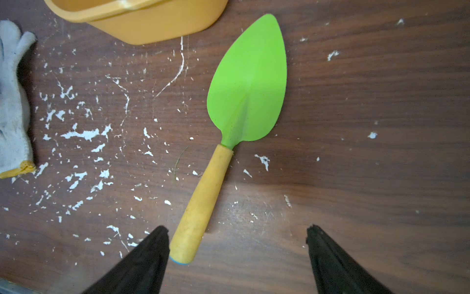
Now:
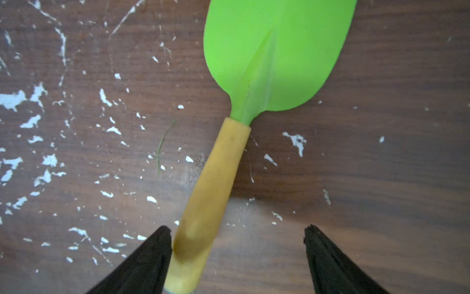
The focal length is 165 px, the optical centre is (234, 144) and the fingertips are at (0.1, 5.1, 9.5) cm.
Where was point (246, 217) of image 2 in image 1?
[232, 216]
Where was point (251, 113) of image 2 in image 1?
[233, 141]
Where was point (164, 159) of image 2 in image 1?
[178, 173]
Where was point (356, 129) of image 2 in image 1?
[300, 152]
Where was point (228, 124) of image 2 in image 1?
[219, 148]
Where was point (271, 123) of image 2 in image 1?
[246, 148]
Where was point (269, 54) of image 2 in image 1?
[244, 107]
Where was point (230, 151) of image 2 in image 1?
[219, 165]
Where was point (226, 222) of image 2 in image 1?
[218, 221]
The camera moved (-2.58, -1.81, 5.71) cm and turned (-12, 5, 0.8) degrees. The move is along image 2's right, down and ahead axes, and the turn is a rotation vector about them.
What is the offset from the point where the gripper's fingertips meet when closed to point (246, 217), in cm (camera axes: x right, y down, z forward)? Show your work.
In image 1: (232, 216)
Lens distortion: small
With the camera's turn undone = (232, 216) rotated by (12, -5, -0.8) degrees = (219, 178)
Parallax in y = 178 − 217 = -39 px
Pixels from centre = 178 − 144 = 34 px
Depth = (focal length × move down − pixels from centre × move ahead) / parallax = (165 × (-1.81) − 34 × 5.71) / (-39) = (-298.65 − 194.14) / (-39) = -492.79 / (-39) = 12.6 cm
Right of the camera ≈ 0.9 cm
Down from the camera ≈ 5.2 cm
Offset = (right, down, depth) − fingertips = (0.9, 5.2, 12.6) − (0.1, 5.1, 9.5) = (0.8, 0.1, 3.1) cm
Would closing now pinch that exact spot? no
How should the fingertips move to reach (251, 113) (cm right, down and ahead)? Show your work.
In image 1: (233, 141)
Lens distortion: small
With the camera's turn undone = (233, 141) rotated by (12, -5, -0.8) degrees = (218, 106)
Parallax in x = 218 − 251 = -33 px
Pixels from centre = 218 − 234 = -16 px
Depth = (focal length × move right − pixels from centre × move ahead) / parallax = (165 × (-2.58) − (-16) × 5.71) / (-33) = (-425.7 − (-91.36)) / (-33) = -334.34 / (-33) = 10.1 cm
Right of the camera = (x − centre x) × depth / focal length = (251 − 234) × 10.1 / 165 = 1.0 cm
Down from the camera = (y − centre y) × depth / focal length = (113 − 144) × 10.1 / 165 = -1.9 cm
Offset = (right, down, depth) − fingertips = (1.0, -1.9, 10.1) − (0.1, 5.1, 9.5) = (0.9, -7.0, 0.6) cm
Would closing now pinch that exact spot? no
